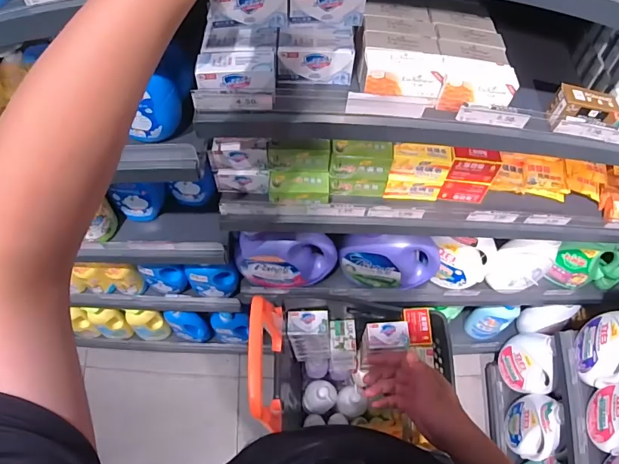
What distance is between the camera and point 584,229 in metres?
0.844

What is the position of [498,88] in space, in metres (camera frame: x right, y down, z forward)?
(0.240, -0.188, 0.546)

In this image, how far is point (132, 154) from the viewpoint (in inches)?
26.68

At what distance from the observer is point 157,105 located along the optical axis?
59.1 cm

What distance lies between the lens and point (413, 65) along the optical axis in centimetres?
54.4

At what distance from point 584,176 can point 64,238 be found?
93.0 centimetres

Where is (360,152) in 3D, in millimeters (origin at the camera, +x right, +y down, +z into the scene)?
(81, -128, 737)

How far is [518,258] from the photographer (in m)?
1.052

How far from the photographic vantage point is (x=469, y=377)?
1.738m

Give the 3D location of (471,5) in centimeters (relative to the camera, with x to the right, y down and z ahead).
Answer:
(24.3, -35.3, 62.4)

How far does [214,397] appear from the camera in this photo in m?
1.506

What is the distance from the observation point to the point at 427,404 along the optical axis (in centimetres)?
51.6

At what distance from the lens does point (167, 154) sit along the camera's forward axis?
66.7cm
